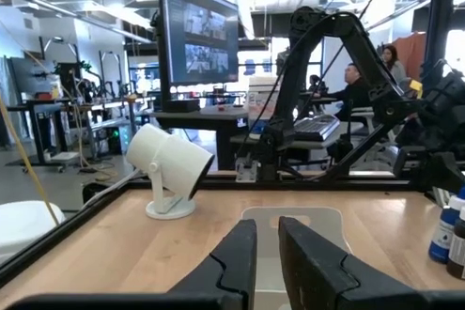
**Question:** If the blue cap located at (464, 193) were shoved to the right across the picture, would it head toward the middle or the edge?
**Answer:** the edge

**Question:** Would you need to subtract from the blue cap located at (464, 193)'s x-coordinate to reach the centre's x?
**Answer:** yes

